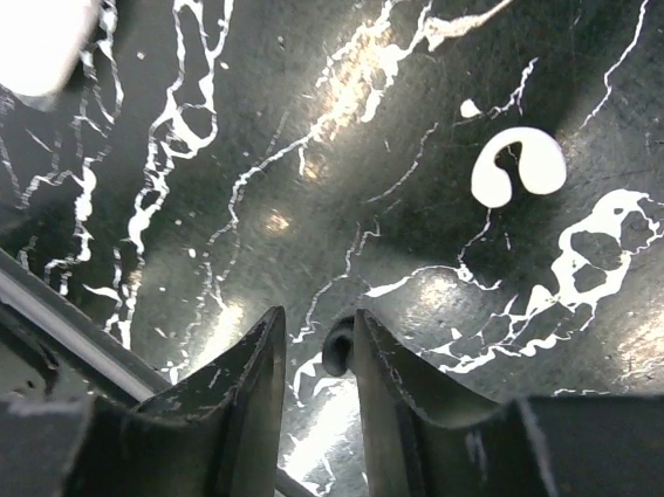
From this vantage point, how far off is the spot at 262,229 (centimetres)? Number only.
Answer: 19.3
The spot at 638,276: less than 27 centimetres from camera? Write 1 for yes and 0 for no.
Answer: 1
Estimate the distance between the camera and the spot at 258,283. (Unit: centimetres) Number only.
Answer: 20.3
